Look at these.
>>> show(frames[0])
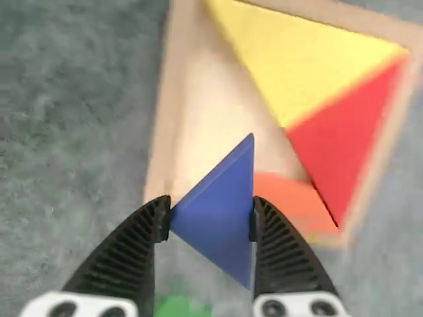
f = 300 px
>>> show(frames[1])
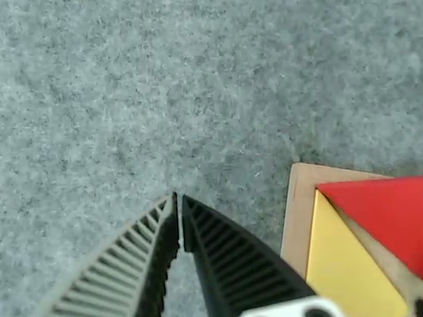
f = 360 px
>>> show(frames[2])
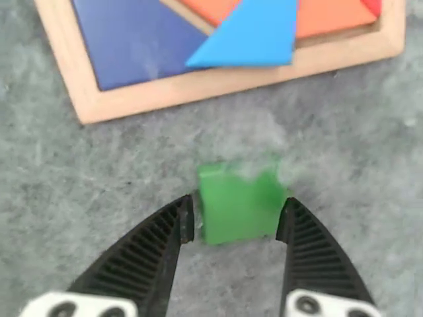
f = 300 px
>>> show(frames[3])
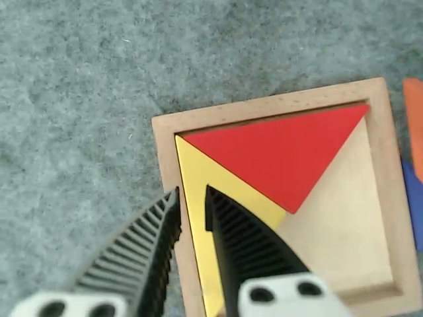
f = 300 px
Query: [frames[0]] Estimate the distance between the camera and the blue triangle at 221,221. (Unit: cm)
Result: 12.4
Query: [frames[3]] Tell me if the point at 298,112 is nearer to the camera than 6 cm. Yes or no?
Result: no
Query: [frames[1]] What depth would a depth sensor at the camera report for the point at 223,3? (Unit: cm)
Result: 18.2
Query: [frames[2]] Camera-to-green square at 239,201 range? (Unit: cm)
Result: 12.3
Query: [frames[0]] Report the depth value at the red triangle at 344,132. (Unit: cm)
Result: 15.1
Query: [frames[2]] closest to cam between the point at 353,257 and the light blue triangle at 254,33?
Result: light blue triangle at 254,33
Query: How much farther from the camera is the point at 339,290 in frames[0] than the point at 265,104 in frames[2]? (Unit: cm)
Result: 8.1
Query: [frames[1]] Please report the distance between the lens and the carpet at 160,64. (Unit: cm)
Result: 17.6
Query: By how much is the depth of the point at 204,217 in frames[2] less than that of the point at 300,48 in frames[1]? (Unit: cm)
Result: 5.9
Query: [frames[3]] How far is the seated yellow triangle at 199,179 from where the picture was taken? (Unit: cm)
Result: 15.0
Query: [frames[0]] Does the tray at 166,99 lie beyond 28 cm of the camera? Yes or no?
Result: no
